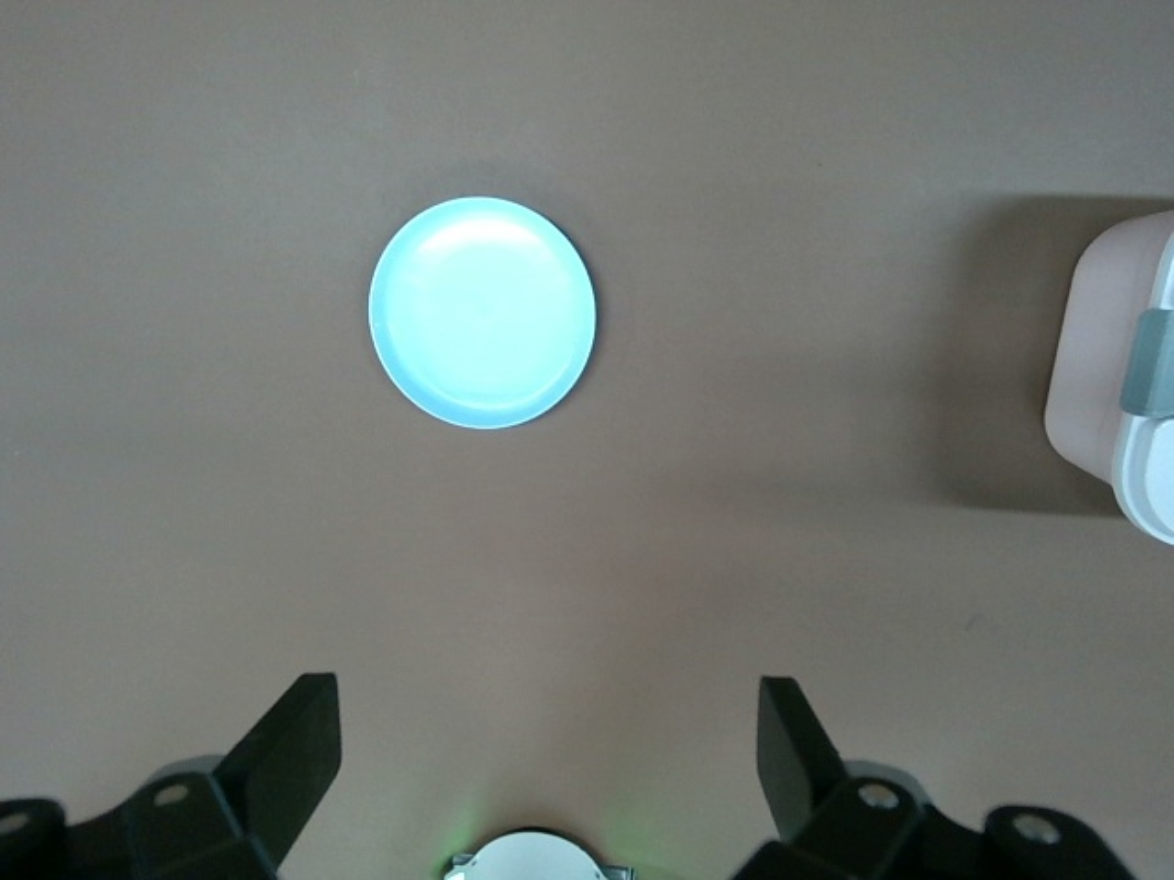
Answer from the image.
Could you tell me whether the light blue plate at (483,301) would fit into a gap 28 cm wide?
yes
